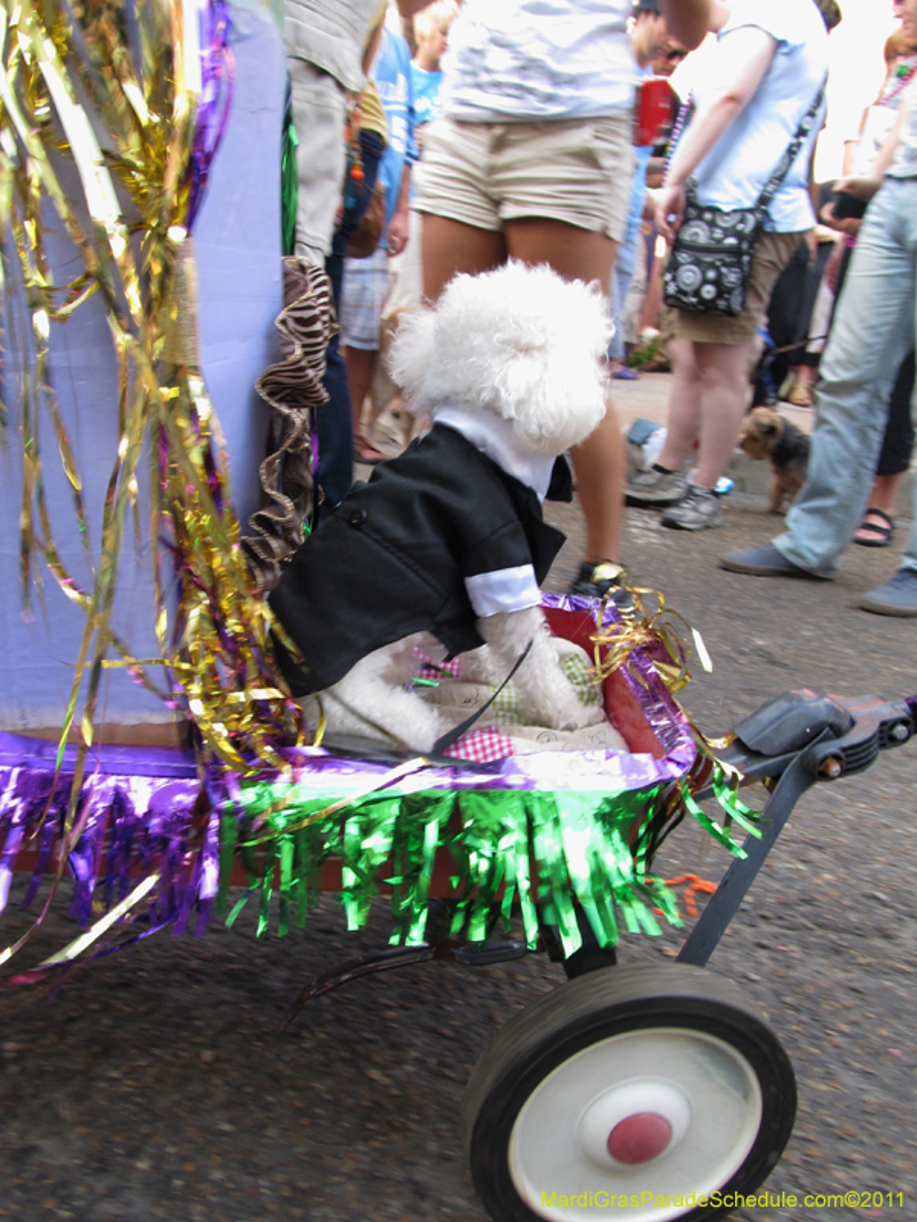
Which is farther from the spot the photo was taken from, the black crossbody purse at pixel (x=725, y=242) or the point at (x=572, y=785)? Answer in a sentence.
Depth comparison of the black crossbody purse at pixel (x=725, y=242) and the point at (x=572, y=785): the farther is the black crossbody purse at pixel (x=725, y=242).

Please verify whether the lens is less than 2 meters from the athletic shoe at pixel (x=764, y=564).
No

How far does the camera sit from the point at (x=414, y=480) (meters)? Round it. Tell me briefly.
The depth of the point at (x=414, y=480) is 1.99 meters.

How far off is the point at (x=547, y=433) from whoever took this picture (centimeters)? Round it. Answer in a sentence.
The z-distance from the camera to the point at (x=547, y=433) is 201 centimeters.

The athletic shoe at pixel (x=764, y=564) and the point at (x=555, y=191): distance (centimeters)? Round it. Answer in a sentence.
The estimated distance from the point at (x=555, y=191) to the athletic shoe at pixel (x=764, y=564) is 140 centimeters.

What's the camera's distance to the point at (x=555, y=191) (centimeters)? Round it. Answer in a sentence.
From the viewpoint of this photo, the point at (x=555, y=191) is 270 centimeters away.

